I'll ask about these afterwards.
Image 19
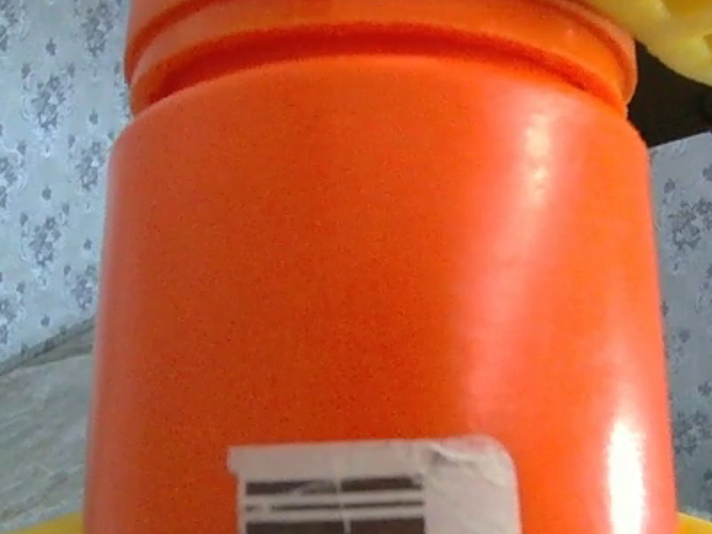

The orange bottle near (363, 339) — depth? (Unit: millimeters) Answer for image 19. Somewhere near 53 mm.
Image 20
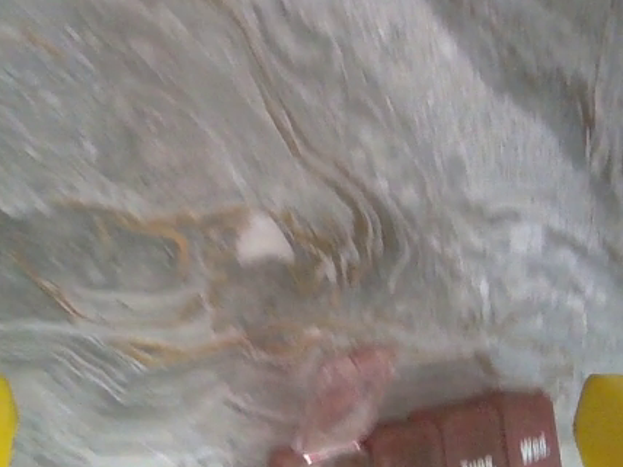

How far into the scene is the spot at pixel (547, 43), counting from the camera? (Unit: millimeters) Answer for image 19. 56 mm or so.
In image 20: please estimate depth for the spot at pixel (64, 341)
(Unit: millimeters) Roughly 164 mm from the viewpoint.
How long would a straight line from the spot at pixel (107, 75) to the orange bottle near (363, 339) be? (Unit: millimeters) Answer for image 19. Looks like 696 mm.
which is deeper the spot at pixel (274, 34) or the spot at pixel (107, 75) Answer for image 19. The spot at pixel (107, 75).
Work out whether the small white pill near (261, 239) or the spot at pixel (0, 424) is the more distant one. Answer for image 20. I think the small white pill near (261, 239).
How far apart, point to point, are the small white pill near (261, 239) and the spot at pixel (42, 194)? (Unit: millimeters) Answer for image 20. Straight line: 72 mm.
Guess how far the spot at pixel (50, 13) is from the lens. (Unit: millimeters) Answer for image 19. It's roughly 593 mm from the lens.
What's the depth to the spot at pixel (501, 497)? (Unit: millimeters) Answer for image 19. Close to 51 mm.
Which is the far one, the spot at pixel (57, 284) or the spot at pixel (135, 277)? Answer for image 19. The farther one is the spot at pixel (57, 284).
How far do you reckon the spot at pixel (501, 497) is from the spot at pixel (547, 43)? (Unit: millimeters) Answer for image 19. Approximately 36 mm.
